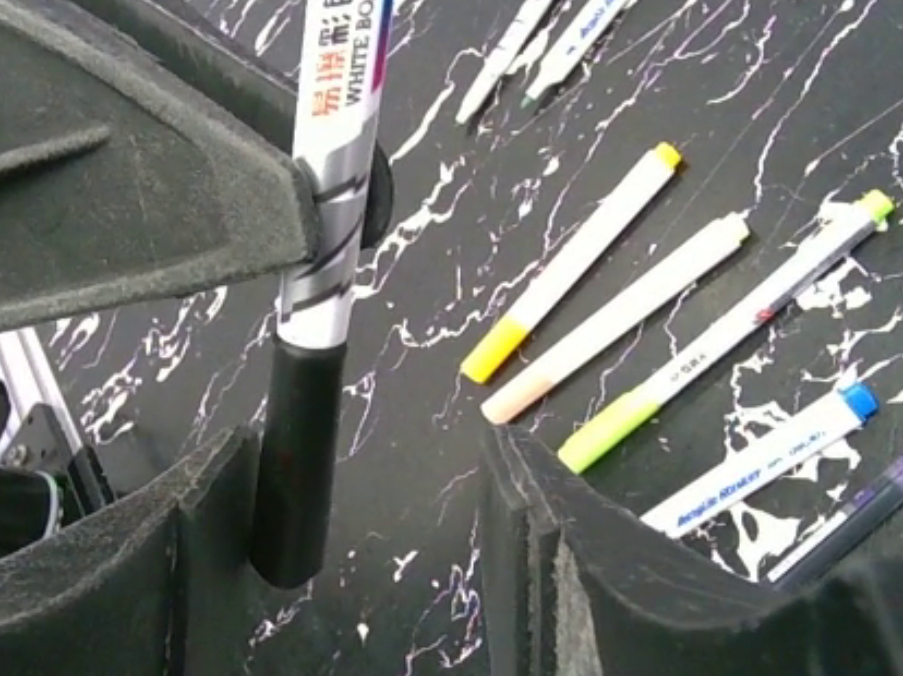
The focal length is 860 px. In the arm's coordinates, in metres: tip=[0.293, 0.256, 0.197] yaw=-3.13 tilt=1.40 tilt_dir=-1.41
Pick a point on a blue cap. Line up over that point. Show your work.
Blue cap: pixel (860, 400)
Going straight down, the gripper lands at: (741, 586)
Offset right in the picture ≈ 0.050 m
Offset up in the picture ≈ 0.047 m
Picture right, in the arm's axes = (cos(yaw), sin(yaw)) = (cos(-3.13), sin(-3.13)) = (-1.000, -0.012)
Picture up, in the arm's axes = (-sin(yaw), cos(yaw)) = (0.012, -1.000)
Move = offset right × picture right + offset up × picture up = 0.050 × (-1.000, -0.012) + 0.047 × (0.012, -1.000) = (-0.049, -0.048) m
Target = tip + move = (0.293, 0.256) + (-0.049, -0.048) = (0.244, 0.208) m
Length of the move = √((-0.049)² + (-0.048)²) = 0.069 m
Already lined up (within 0.02 m)? 0.069 ≥ 0.02, so no
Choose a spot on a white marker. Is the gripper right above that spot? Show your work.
White marker: pixel (720, 240)
Going straight down, the gripper lands at: (741, 586)
Offset right in the picture ≈ 0.018 m (measured parallel to the ground, though from here the point appears left of the landing spot)
Offset up in the picture ≈ 0.117 m
Picture right, in the arm's axes = (cos(yaw), sin(yaw)) = (cos(-3.13), sin(-3.13)) = (-1.000, -0.012)
Picture up, in the arm's axes = (-sin(yaw), cos(yaw)) = (0.012, -1.000)
Move = offset right × picture right + offset up × picture up = 0.018 × (-1.000, -0.012) + 0.117 × (0.012, -1.000) = (-0.017, -0.117) m
Target = tip + move = (0.293, 0.256) + (-0.017, -0.117) = (0.276, 0.139) m
Length of the move = √((-0.017)² + (-0.117)²) = 0.118 m
Lined up (within 0.02 m)? 0.118 ≥ 0.02, so no
